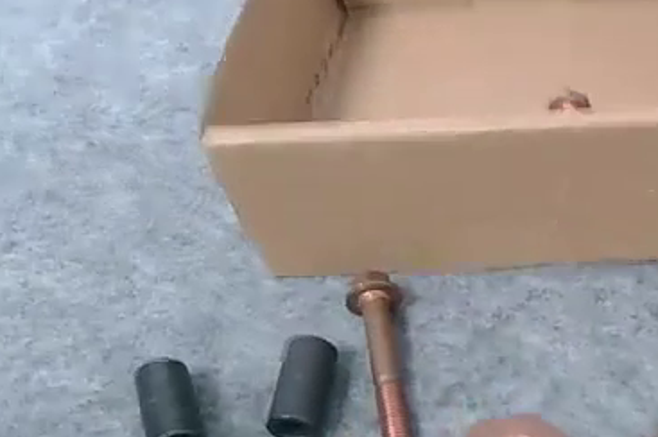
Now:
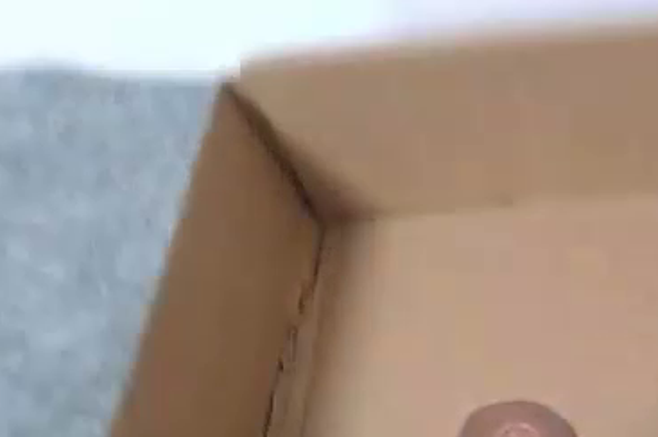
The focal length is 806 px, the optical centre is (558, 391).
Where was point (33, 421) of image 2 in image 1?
[148, 112]
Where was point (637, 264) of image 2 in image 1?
[552, 35]
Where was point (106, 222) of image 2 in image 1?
[197, 21]
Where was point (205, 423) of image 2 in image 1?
[277, 68]
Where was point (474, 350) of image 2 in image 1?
[444, 75]
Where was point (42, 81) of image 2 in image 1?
out of view
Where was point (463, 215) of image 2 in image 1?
[441, 10]
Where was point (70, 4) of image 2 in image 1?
out of view
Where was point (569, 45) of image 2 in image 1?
out of view
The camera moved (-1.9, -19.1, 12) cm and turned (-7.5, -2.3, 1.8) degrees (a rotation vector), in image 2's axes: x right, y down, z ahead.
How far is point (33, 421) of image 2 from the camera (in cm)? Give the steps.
Same point in image 1: (148, 112)
Lens distortion: small
With the camera's turn undone = (148, 112) rotated by (7.5, 2.3, -1.8) degrees = (156, 8)
Shift in y = 8 − 421 = -413 px
Pixels from centre = 8 − 391 = -383 px
Depth = (focal length × move down − pixels from centre × move ahead) / shift = (806 × (-19.1) − (-383) × 12) / (-413) = (-15394.6 − (-4596)) / (-413) = -10798.6 / (-413) = 26.1 cm
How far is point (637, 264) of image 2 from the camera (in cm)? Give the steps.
Same point in image 1: (552, 35)
Lens distortion: small
With the camera's turn undone = (552, 35) rotated by (7.5, 2.3, -1.8) degrees = (571, -100)
Shift in y = -100 − 264 = -364 px
Pixels from centre = -100 − 391 = -491 px
Depth = (focal length × move down − pixels from centre × move ahead) / shift = (806 × (-19.1) − (-491) × 12) / (-364) = (-15394.6 − (-5892)) / (-364) = -9502.6 / (-364) = 26.1 cm
